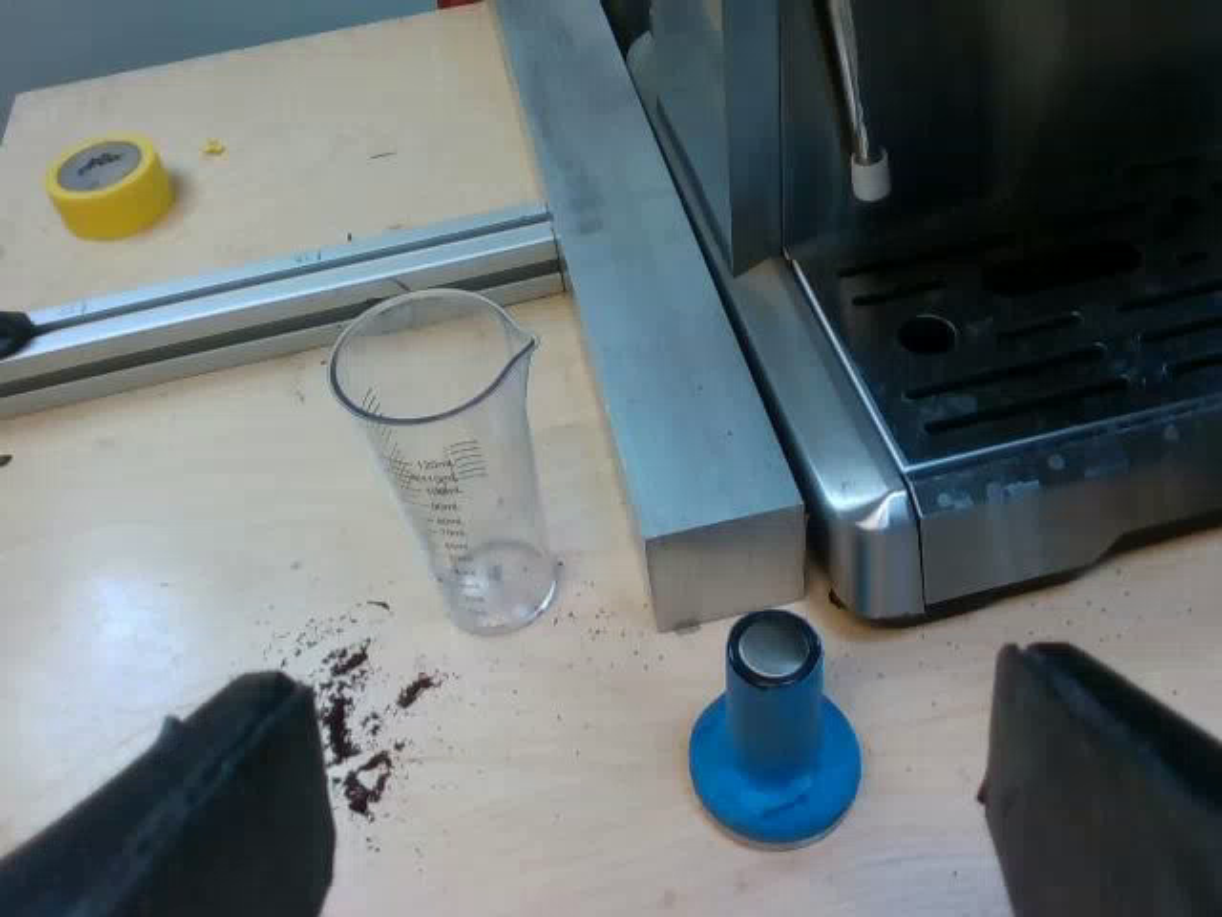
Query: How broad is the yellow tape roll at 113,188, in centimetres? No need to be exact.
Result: Around 5 cm
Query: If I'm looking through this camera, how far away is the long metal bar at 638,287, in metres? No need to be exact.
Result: Around 0.43 m
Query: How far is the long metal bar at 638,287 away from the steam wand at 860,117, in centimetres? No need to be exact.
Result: Around 10 cm
